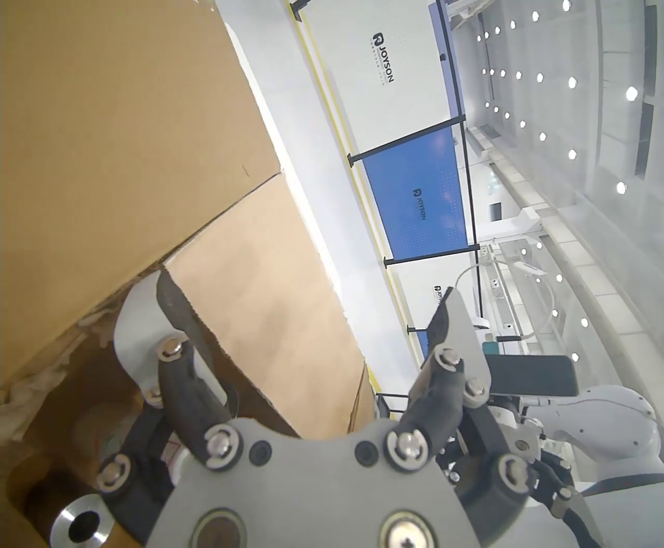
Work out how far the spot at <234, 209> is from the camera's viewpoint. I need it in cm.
13.2 cm.
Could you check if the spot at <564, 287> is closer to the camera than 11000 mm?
Yes.
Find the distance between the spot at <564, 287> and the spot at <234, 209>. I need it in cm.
641.7 cm.
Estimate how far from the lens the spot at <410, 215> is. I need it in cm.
296.2 cm.
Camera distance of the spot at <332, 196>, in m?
2.301 m.
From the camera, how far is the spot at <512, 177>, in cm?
522.3 cm.
